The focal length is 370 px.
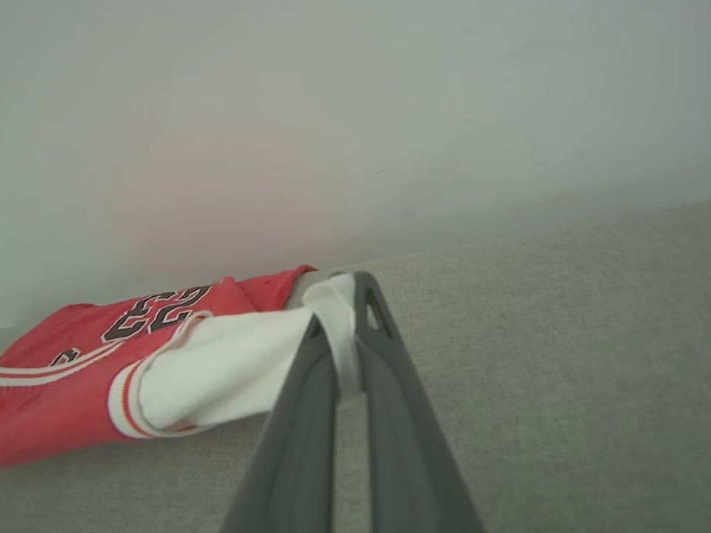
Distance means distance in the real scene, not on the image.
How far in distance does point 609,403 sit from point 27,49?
541mm

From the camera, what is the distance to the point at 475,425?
7.02 inches

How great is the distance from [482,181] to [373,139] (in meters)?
0.132

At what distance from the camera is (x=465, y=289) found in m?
0.245

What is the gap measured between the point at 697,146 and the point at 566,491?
1.323 feet

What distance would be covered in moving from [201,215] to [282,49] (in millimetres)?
231

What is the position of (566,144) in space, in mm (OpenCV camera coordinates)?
(217, -126, 370)

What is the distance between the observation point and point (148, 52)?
323 millimetres

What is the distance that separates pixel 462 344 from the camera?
0.699ft

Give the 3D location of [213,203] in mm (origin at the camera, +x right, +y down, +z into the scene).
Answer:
(-177, -80, 443)

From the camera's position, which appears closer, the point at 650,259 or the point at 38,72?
the point at 650,259

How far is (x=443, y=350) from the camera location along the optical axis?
0.213 meters

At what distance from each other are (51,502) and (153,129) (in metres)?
0.340

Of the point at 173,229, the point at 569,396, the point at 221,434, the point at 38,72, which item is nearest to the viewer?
the point at 569,396

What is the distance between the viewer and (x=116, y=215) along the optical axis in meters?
0.465

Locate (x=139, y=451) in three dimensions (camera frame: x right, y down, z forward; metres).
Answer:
(-0.134, 0.114, 0.217)

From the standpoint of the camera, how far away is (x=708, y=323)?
0.184 m

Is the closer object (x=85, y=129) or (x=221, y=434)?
(x=221, y=434)

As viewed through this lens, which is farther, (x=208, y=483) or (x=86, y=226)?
(x=86, y=226)

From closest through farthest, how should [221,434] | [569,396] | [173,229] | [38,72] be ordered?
[569,396] < [221,434] < [38,72] < [173,229]

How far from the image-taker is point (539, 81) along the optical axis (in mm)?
329

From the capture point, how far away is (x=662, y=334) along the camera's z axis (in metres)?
0.187

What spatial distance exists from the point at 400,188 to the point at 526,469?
0.314m
